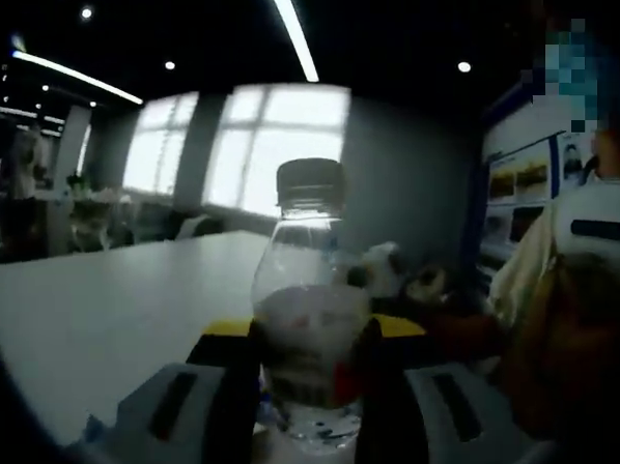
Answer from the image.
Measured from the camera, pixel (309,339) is 0.08m away.
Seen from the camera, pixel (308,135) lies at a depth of 2.44m.
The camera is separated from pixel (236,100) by 2.59m.
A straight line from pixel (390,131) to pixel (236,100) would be 2.11m long.
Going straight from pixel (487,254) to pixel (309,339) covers 2.16m.
